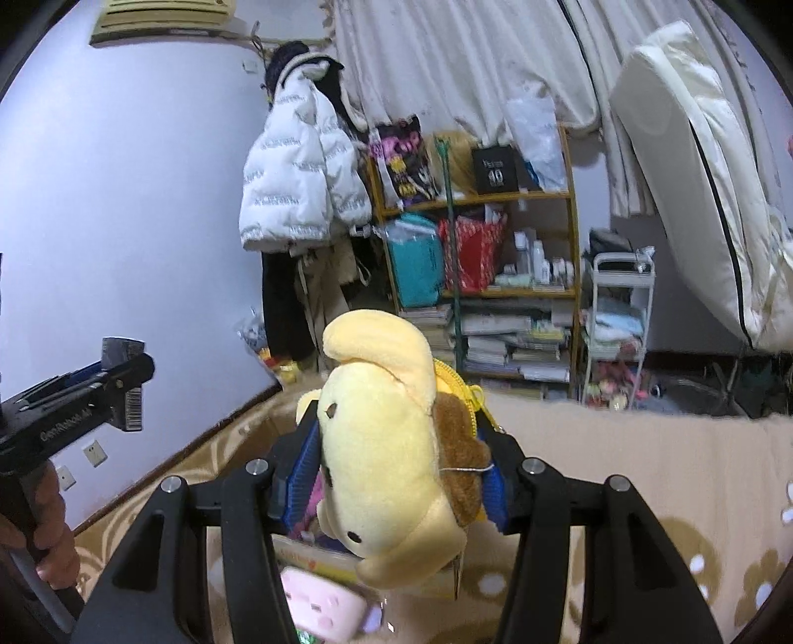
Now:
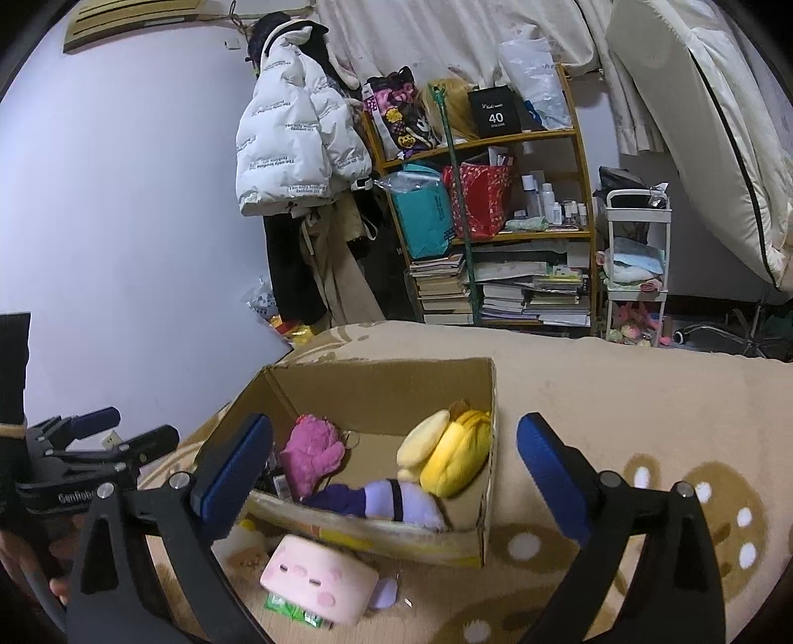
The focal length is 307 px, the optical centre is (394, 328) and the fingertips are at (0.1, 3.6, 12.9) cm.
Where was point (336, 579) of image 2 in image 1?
[333, 606]
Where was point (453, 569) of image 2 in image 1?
[430, 601]
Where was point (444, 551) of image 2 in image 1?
[422, 585]
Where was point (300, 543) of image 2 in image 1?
[300, 574]
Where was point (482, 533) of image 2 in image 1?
[457, 571]
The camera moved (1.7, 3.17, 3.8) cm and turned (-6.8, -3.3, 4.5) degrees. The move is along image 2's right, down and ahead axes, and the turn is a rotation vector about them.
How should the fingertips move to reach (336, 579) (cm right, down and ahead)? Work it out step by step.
Same point in image 1: (333, 606)
Lens distortion: too large to triangulate
Depth by eye ≈ 14.8 cm
Right of the camera ≈ -3.9 cm
Down from the camera ≈ 16.5 cm
From the fingertips = (right, down, depth) - fingertips = (-3.9, 16.5, 14.8) - (0.1, 3.6, 12.9) = (-4.0, 12.9, 1.9) cm
Between the fingers? no
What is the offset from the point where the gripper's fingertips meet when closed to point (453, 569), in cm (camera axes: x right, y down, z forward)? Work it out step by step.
Same point in image 1: (430, 601)
Lens distortion: too large to triangulate
Depth by eye ≈ 19.2 cm
Right of the camera ≈ 4.9 cm
Down from the camera ≈ 19.9 cm
From the fingertips = (right, down, depth) - fingertips = (4.9, 19.9, 19.2) - (0.1, 3.6, 12.9) = (4.8, 16.3, 6.3) cm
Between the fingers? no
